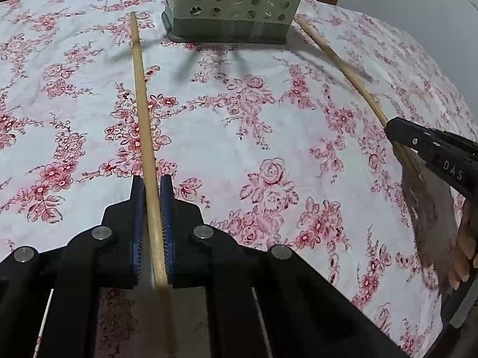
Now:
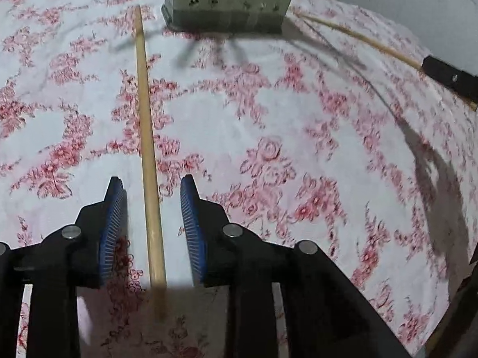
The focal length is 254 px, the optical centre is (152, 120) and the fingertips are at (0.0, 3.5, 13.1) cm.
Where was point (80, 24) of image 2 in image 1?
[76, 32]
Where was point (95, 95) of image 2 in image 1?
[88, 111]
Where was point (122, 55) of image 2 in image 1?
[119, 67]
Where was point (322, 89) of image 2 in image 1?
[327, 105]
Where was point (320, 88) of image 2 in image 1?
[326, 104]
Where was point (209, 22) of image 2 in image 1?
[211, 32]
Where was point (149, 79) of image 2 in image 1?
[147, 93]
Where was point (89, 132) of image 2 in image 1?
[81, 152]
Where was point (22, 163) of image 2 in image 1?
[11, 183]
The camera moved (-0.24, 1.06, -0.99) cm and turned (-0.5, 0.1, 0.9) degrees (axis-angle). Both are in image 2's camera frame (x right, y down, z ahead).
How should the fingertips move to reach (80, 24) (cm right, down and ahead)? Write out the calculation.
Same point in image 1: (76, 32)
Lens distortion: too large to triangulate
Depth ≈ 23.5 cm
Right of the camera ≈ -7.2 cm
Down from the camera ≈ -9.6 cm
From the fingertips = (right, down, depth) − fingertips = (-7.2, -9.6, 23.5) − (0.0, 3.5, 13.1) = (-7.2, -13.1, 10.4) cm
Between the fingers? no
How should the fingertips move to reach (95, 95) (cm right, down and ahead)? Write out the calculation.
Same point in image 1: (88, 111)
Lens distortion: small
Corrected for the turn = (88, 111) rotated by (0.5, -0.1, -0.9) degrees = (87, 110)
Disparity in y = 110 − 95 = 15 px
Pixels from centre = 110 − 120 = -10 px
Depth = (focal length × move down − pixels from centre × move ahead) / disparity = (254 × 1.06 − (-10) × (-0.99)) / 15 = (269.24 − 9.9) / 15 = 259.34 / 15 = 17.3 cm
Right of the camera = (x − centre x) × depth / focal length = (95 − 152) × 17.3 / 254 = -3.9 cm
Down from the camera = (y − centre y) × depth / focal length = (95 − 120) × 17.3 / 254 = -1.7 cm
From the fingertips = (right, down, depth) − fingertips = (-3.9, -1.7, 17.3) − (0.0, 3.5, 13.1) = (-3.9, -5.2, 4.2) cm
Between the fingers? no
